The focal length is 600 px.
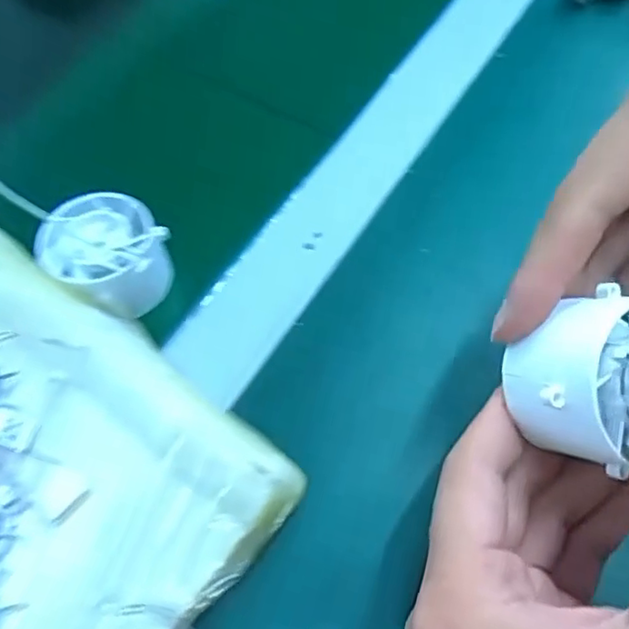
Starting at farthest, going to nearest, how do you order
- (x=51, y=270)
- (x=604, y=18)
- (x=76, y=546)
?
(x=604, y=18) > (x=51, y=270) > (x=76, y=546)

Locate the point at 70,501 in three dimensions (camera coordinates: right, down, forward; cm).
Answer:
(-8.7, 6.7, 21.5)

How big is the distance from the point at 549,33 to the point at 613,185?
23.5cm

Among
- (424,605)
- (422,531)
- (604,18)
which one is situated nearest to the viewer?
(424,605)

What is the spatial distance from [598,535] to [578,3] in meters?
0.317

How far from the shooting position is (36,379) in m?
0.234

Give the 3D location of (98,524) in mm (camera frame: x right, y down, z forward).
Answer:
(-76, 74, 213)

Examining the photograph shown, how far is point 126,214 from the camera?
278 millimetres

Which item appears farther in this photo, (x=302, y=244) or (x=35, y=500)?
(x=302, y=244)

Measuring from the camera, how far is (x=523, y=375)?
184 millimetres

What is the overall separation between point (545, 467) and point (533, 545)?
0.083 feet

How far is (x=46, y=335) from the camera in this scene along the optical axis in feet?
0.789

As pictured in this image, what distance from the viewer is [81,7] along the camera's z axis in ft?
3.842

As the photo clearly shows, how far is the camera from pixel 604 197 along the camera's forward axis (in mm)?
171

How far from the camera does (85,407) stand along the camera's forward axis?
23.3 centimetres

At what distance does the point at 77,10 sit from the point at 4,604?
4.055 ft

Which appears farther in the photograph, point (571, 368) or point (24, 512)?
point (24, 512)

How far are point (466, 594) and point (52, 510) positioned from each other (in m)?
0.145

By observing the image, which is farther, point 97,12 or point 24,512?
point 97,12

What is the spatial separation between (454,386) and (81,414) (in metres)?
0.156

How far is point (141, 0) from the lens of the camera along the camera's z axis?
1224mm

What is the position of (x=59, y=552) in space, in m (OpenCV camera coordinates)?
(-0.088, 0.082, 0.208)

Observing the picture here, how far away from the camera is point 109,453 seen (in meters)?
0.225
